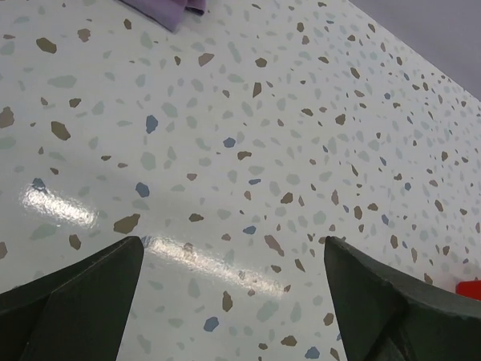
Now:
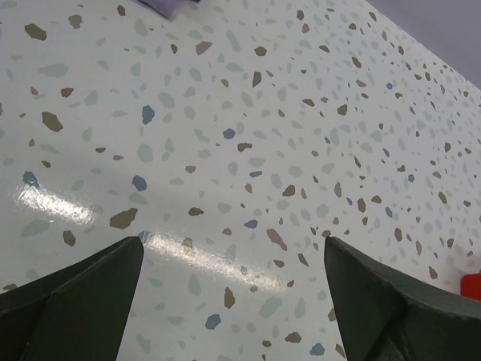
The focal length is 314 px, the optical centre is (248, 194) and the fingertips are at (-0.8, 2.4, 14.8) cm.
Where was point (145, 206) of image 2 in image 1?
[148, 212]
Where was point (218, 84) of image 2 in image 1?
[219, 94]
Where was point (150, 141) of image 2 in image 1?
[153, 150]
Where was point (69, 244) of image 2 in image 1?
[74, 247]
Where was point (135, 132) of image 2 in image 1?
[139, 141]
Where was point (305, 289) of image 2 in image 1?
[301, 294]
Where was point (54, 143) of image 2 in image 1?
[62, 151]
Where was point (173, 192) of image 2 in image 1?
[175, 198]
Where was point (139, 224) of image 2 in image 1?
[141, 229]
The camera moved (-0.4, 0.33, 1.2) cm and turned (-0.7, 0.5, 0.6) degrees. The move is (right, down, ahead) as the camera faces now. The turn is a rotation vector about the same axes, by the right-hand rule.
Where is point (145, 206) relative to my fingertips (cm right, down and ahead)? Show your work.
In image 1: (148, 212)
Lens distortion: small
Without the rotation = (148, 212) rotated by (0.7, -0.5, -0.6) degrees = (145, 209)
Disparity in y = 209 - 206 = 3 px, too small to triangulate
Estimated depth ≈ 29.0 cm
Right of the camera = (x - centre x) · depth / focal length = (145 - 248) · 29.0 / 314 = -9.5 cm
Down from the camera = (y - centre y) · depth / focal length = (206 - 194) · 29.0 / 314 = 1.1 cm
From the fingertips = (right, down, depth) - fingertips = (-9.5, 1.1, 29.0) - (-0.8, 2.4, 14.8) = (-8.7, -1.3, 14.2) cm
Is that point where the fingertips would close? no
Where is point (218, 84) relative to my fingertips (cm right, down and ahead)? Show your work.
In image 1: (219, 94)
Lens distortion: small
Without the rotation = (219, 94) rotated by (0.7, -0.5, -0.6) degrees = (215, 90)
Disparity in y = 90 - 84 = 6 px, too small to triangulate
Estimated depth ≈ 36.2 cm
Right of the camera = (x - centre x) · depth / focal length = (218 - 248) · 36.2 / 314 = -3.5 cm
Down from the camera = (y - centre y) · depth / focal length = (84 - 194) · 36.2 / 314 = -12.7 cm
From the fingertips = (right, down, depth) - fingertips = (-3.5, -12.7, 36.2) - (-0.8, 2.4, 14.8) = (-2.7, -15.1, 21.4) cm
Is that point where the fingertips would close? no
